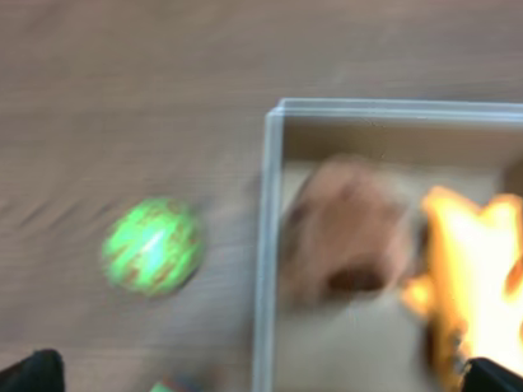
To move the brown plush off the picture by the shortest route, should it be slid right or left?
right

In a per-half count of items, which half's total, left or right, does the green ball not add to?
right

Would swinging the camera right bring the brown plush closer to the middle of the image?
yes

